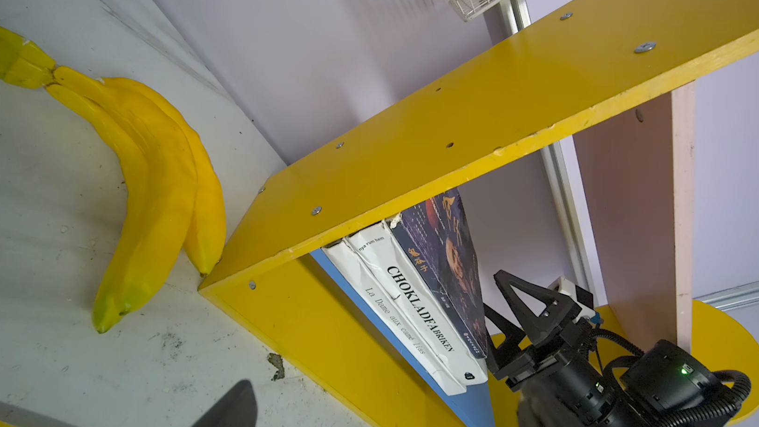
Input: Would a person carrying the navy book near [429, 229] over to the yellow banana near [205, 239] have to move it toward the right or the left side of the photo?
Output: left
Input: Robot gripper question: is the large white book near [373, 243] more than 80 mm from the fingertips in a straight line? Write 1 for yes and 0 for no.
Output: 1
